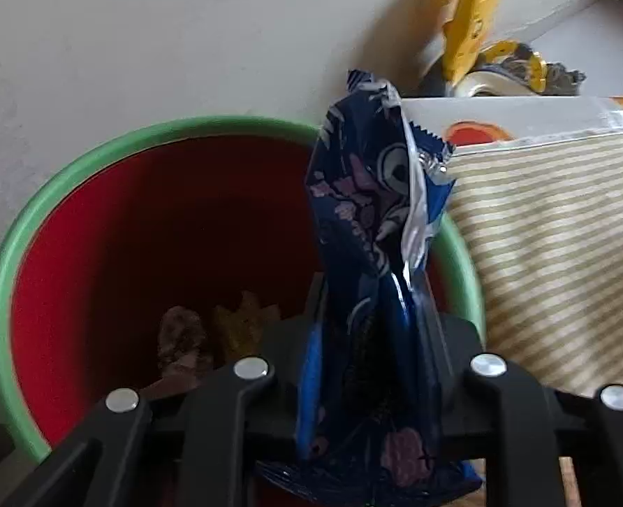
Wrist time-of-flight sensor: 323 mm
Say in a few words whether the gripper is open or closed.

Closed on a wrapper

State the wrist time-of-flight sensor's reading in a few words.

323 mm

Estimate the real-world distance between the spot at pixel (19,204) and the dark blue snack wrapper at (375,256).

I'd say 44.0 cm.

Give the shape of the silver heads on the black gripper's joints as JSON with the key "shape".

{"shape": "round"}

The spot at pixel (386,281) — depth?

It's 10.1 cm away.

How much more distant than the dark blue snack wrapper at (375,256) is the spot at pixel (602,170)?

By about 19.8 cm.

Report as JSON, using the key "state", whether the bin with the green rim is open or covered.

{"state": "open"}

